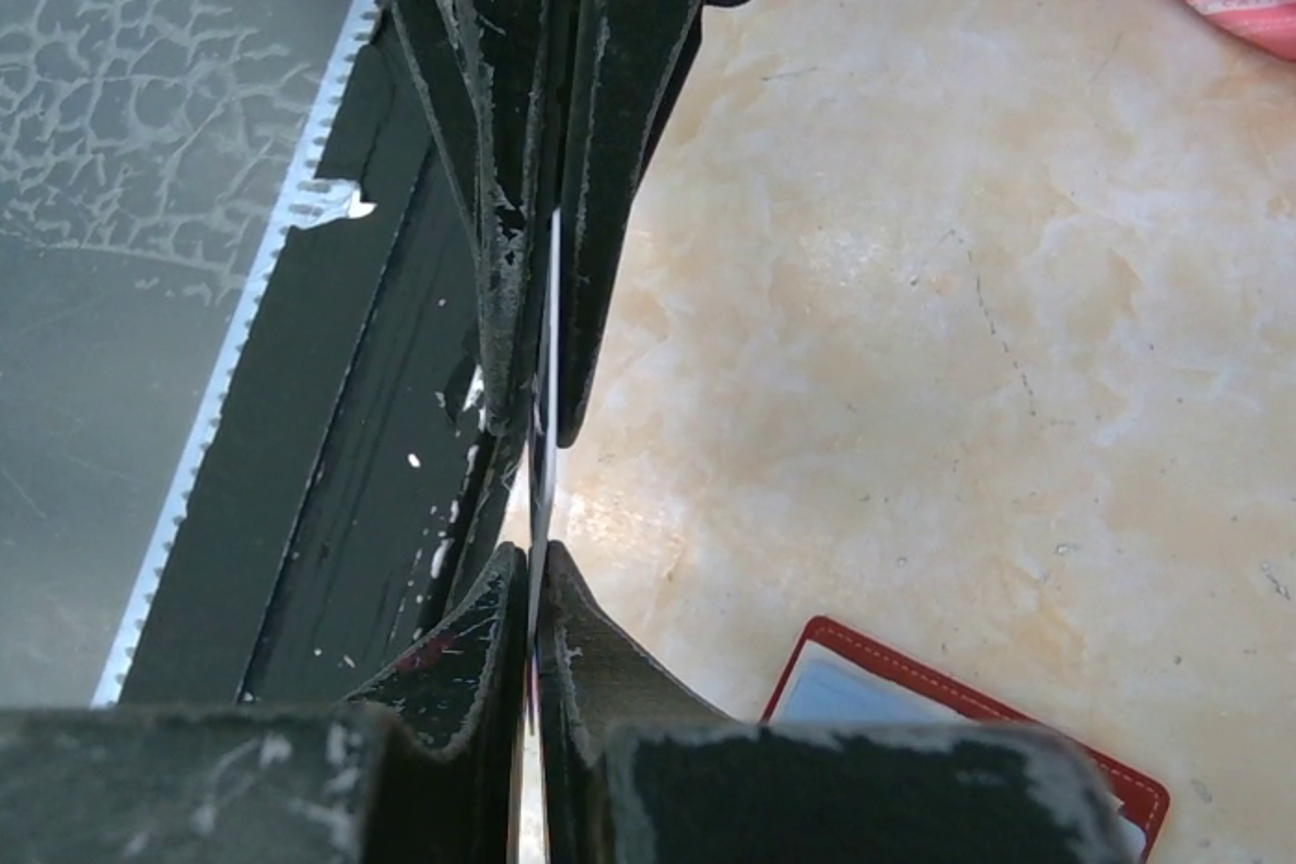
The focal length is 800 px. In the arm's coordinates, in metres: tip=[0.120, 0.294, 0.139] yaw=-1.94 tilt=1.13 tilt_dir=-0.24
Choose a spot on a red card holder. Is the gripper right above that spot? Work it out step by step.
Red card holder: at (1141, 792)
Going straight down, the gripper lands at: (640, 602)
Gap right in the picture ≈ 0.138 m
Gap up in the picture ≈ -0.055 m
Picture right, in the arm's axes = (cos(yaw), sin(yaw)) = (cos(-1.94), sin(-1.94)) = (-0.361, -0.933)
Picture up, in the arm's axes = (-sin(yaw), cos(yaw)) = (0.933, -0.361)
Move = gap right × picture right + gap up × picture up = 0.138 × (-0.361, -0.933) + (-0.055) × (0.933, -0.361) = (-0.101, -0.109) m
Target = tip + move = (0.120, 0.294) + (-0.101, -0.109) = (0.019, 0.185) m
Distance to move = √((-0.101)² + (-0.109)²) = 0.149 m
Lined up (within 0.02 m)? 0.149 ≥ 0.02, so no
